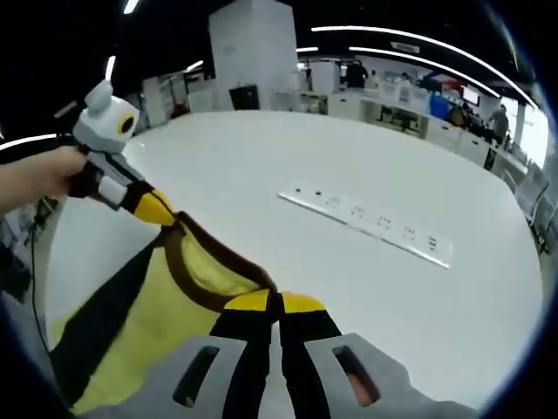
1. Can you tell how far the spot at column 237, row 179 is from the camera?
14.2 in.
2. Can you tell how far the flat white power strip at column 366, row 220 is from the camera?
9.5 in.
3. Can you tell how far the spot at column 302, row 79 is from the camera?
77.0 in.
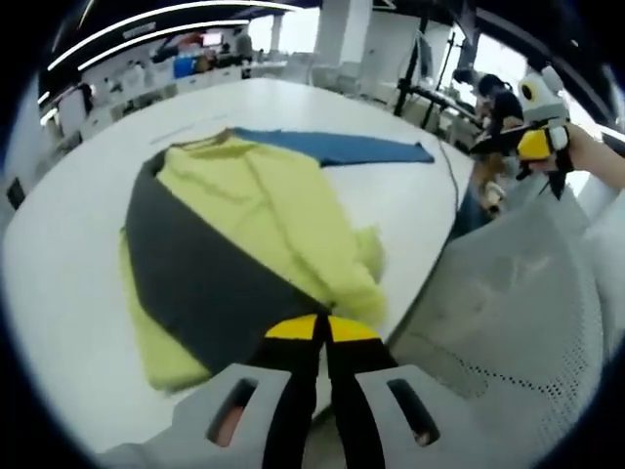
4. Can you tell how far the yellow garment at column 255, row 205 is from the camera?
9.1 in.
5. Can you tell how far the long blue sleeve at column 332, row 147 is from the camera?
14.3 in.
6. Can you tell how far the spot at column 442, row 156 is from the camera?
18.1 in.
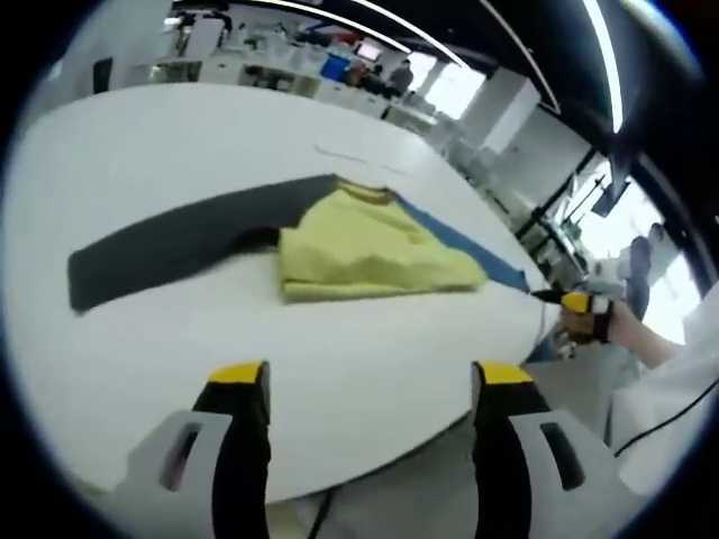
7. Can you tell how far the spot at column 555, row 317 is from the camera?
21.7 in.
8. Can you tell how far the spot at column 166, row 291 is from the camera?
6.7 in.
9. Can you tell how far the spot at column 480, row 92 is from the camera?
133.0 in.
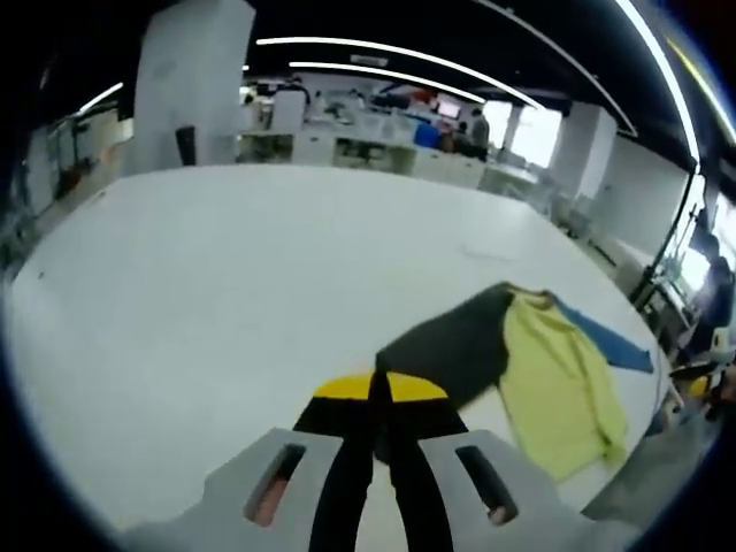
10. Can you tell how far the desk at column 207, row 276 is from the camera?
13.2 in.
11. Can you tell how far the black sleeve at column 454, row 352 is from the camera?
12.1 in.
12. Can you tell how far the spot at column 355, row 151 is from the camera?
156.8 in.
